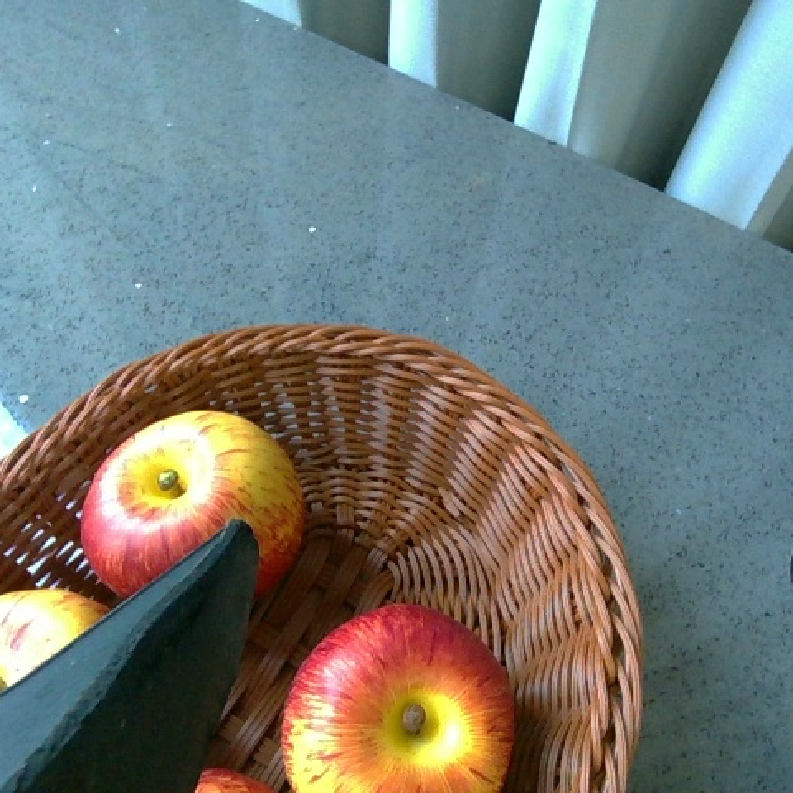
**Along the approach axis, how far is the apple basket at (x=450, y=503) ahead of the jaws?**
approximately 14.6 cm

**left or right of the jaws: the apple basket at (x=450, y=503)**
left

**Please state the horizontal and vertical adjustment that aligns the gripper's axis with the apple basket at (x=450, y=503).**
1.2 cm to the left, 10.8 cm down

